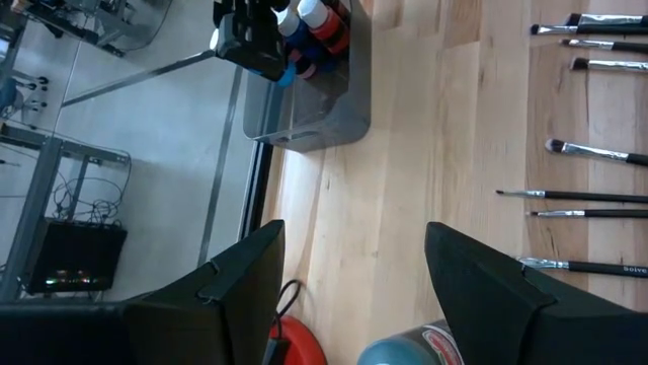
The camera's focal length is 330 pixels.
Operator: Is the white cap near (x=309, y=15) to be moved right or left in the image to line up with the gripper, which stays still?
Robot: right
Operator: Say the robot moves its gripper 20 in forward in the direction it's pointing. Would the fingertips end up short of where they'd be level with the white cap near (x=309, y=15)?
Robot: No.
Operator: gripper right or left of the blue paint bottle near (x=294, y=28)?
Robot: right
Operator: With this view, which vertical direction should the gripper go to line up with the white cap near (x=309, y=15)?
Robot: up
